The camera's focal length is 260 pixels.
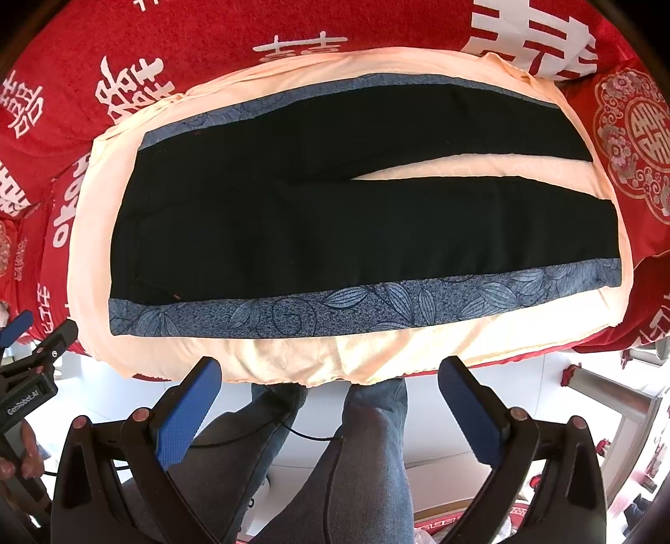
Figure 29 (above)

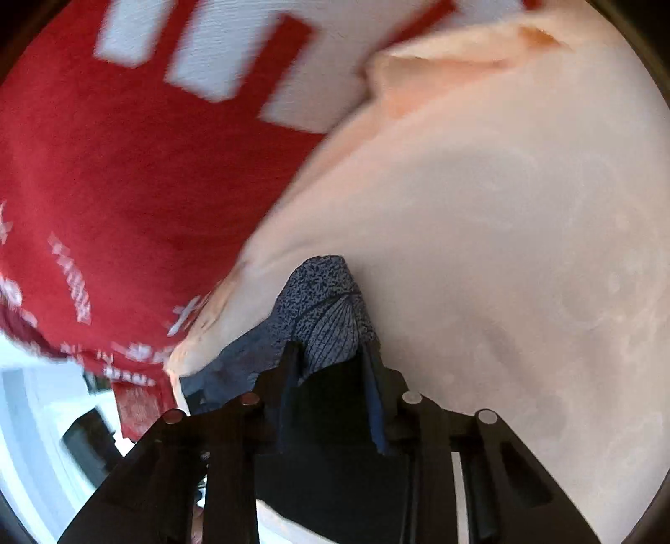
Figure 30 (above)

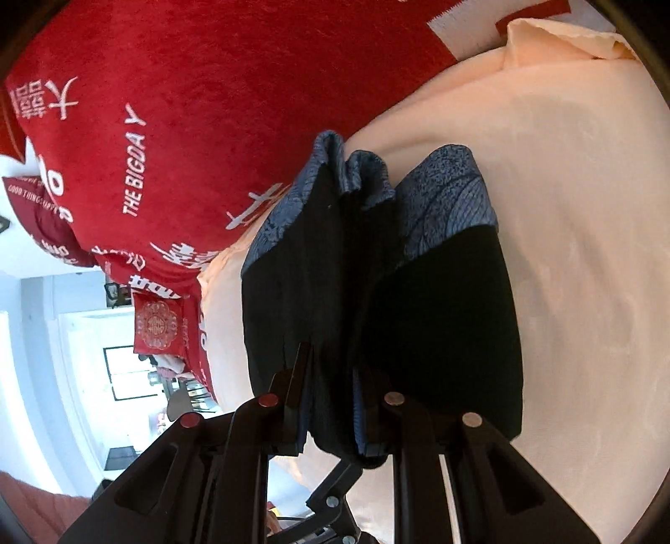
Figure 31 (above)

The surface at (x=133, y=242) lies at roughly 50.0 cm from the camera.
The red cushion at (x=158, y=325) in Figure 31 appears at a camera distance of 133.6 cm.
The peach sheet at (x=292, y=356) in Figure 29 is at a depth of 31.5 cm.
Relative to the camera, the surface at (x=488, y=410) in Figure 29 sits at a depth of 6.4 cm.
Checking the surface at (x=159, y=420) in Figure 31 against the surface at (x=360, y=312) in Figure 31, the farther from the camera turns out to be the surface at (x=159, y=420) in Figure 31.
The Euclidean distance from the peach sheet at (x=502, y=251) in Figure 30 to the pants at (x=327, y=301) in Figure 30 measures 8.6 cm.
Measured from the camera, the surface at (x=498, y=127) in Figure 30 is 8.1 cm away.
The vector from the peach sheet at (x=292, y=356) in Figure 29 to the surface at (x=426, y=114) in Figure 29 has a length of 36.7 cm.
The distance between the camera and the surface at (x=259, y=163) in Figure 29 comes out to 30.3 cm.
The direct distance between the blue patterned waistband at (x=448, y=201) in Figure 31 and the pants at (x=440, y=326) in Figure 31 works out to 6.2 cm.
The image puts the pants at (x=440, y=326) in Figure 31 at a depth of 11.7 cm.
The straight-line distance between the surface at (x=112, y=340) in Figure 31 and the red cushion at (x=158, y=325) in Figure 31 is 281.0 cm.
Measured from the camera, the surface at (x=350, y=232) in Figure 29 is 26.0 cm away.
